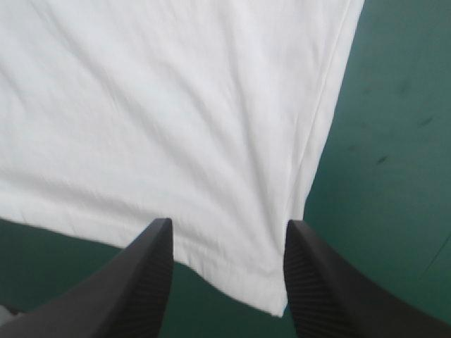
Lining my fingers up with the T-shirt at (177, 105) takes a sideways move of 0.034 meters to the left.
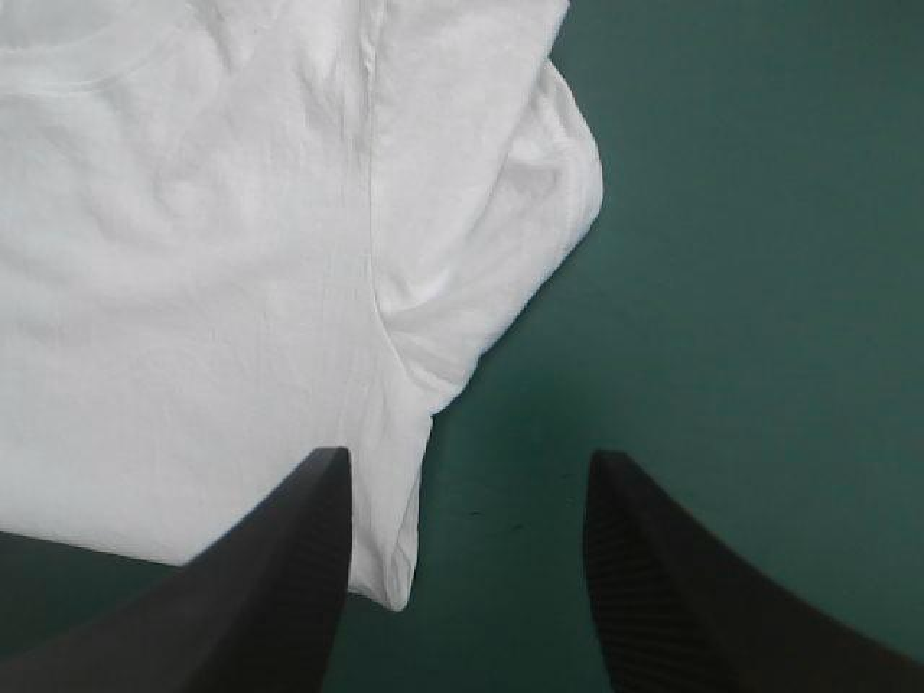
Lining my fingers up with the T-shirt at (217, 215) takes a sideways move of 0.114 meters to the left.
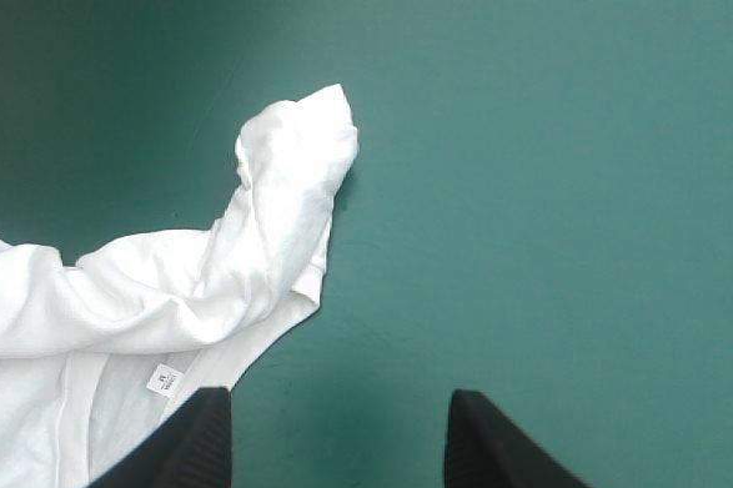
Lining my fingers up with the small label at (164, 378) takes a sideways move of 0.094 meters to the left.
